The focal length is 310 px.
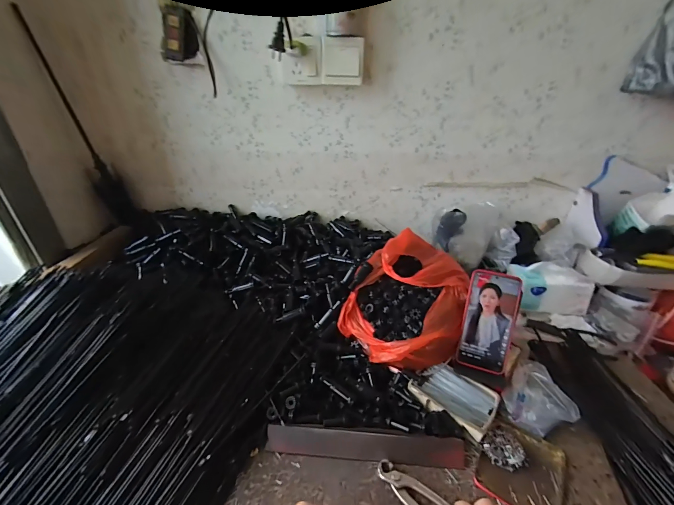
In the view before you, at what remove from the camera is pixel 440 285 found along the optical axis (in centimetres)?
55.3

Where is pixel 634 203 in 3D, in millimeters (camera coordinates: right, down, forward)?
(744, -123, 765)

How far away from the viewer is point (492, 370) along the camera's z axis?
0.515 m

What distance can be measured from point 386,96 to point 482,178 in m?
0.316

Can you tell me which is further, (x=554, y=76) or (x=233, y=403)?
(x=554, y=76)

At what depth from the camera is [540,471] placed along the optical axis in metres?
0.437

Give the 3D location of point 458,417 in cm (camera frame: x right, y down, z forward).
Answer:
(18.8, 25.6, 47.5)

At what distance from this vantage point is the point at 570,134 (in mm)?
729

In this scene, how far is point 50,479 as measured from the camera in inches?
14.12

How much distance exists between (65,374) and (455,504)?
0.553 metres

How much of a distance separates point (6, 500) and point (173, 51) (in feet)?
2.489

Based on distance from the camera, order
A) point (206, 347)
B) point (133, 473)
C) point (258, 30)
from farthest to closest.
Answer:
point (258, 30), point (206, 347), point (133, 473)

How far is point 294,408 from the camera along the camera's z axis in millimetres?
485

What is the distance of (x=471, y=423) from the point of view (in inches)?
18.14

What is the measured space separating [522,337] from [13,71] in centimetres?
112.8

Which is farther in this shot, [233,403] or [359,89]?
[359,89]

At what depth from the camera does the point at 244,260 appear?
0.754m

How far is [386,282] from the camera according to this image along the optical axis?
0.603 m

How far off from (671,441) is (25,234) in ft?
3.897

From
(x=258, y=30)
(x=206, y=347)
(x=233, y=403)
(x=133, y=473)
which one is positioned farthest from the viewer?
(x=258, y=30)

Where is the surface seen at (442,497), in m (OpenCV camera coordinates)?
(0.141, 0.326, 0.407)

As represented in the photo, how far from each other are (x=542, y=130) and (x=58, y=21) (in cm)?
106.5

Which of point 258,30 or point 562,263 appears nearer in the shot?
point 258,30
